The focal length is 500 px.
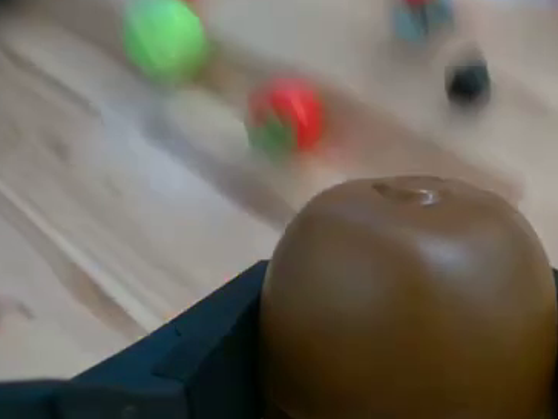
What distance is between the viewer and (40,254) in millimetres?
350

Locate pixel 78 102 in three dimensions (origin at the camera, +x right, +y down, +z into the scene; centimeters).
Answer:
(-14.0, -7.6, 37.5)

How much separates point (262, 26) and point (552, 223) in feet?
0.700

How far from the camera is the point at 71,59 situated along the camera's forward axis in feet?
1.283

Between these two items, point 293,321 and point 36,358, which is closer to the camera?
point 293,321

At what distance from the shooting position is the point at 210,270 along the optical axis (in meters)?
0.291

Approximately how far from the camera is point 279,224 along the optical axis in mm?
280

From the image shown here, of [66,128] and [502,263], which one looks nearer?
[502,263]

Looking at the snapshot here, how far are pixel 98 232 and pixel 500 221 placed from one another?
0.976ft

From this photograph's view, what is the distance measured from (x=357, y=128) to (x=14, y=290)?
0.810 ft

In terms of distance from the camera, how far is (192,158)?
31.9cm

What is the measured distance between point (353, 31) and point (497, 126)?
0.106 meters

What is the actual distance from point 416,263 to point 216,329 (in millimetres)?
31

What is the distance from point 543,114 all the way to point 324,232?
8.06 inches

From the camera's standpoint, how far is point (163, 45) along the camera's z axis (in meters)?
0.310

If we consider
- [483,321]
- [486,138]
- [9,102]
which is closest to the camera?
[483,321]

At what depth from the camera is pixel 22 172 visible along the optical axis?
0.379 m

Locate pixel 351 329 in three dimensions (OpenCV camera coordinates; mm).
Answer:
(10, 17, 70)

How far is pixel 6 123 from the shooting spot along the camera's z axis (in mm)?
401

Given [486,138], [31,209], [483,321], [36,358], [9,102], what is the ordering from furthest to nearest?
[9,102] → [31,209] → [36,358] → [486,138] → [483,321]

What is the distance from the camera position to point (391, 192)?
8.3 centimetres

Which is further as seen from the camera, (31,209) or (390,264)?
(31,209)

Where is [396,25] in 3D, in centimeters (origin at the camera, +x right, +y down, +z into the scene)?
(6.9, -10.8, 28.2)
